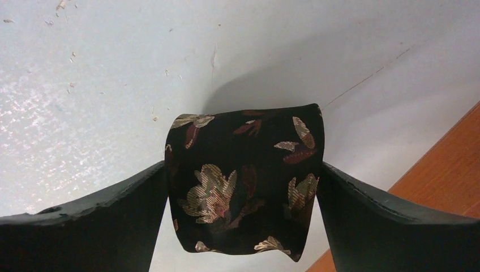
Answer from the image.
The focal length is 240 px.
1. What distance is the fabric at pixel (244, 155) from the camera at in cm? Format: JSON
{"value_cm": 10.6}
